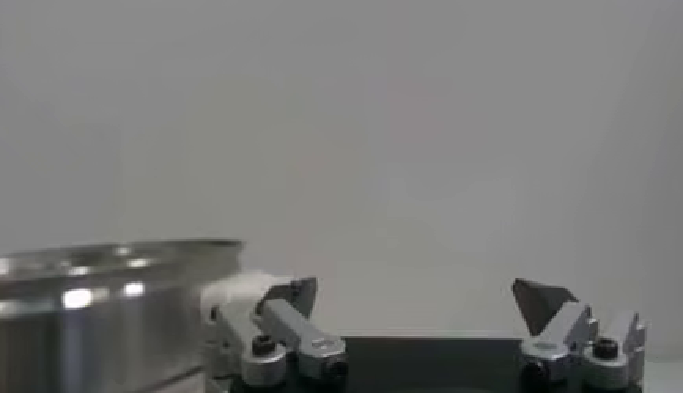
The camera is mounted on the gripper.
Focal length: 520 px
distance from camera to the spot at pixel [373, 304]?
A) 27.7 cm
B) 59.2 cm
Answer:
B
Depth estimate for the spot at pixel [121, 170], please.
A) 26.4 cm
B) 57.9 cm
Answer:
B
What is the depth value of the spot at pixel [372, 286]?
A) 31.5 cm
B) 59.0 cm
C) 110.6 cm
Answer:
B
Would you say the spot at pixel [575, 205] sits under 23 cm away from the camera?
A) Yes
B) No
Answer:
B
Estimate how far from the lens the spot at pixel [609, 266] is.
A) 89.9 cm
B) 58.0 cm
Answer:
B
